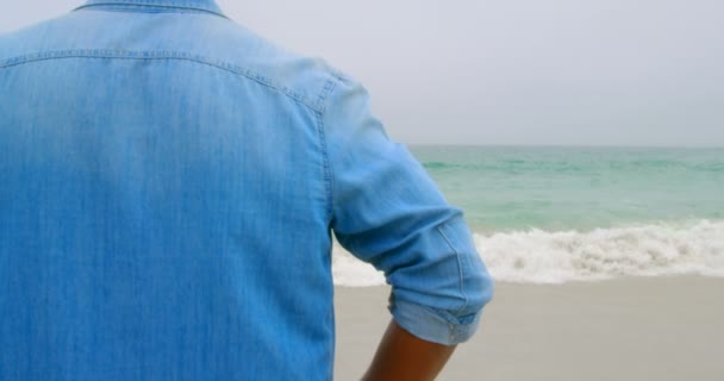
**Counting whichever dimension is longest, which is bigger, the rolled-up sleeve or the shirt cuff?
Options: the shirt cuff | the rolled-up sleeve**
the rolled-up sleeve

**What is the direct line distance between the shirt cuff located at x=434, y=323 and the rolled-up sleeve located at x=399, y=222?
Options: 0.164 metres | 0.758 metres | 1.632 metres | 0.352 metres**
0.164 metres

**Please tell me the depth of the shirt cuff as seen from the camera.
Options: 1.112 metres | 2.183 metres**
1.112 metres

